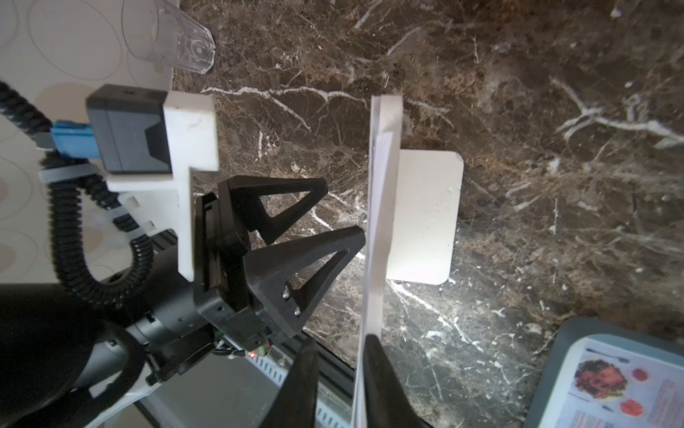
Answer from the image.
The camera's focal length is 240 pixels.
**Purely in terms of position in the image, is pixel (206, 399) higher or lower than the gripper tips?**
In the image, pixel (206, 399) appears lower than the gripper tips.

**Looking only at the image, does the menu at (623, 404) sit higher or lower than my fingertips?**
In the image, the menu at (623, 404) appears lower than the fingertips.

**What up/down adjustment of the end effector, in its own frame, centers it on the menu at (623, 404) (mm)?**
Shift 177 millimeters down.

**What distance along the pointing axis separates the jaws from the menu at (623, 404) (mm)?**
That'd be 73 millimeters.

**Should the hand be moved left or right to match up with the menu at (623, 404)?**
Right, no doubt.

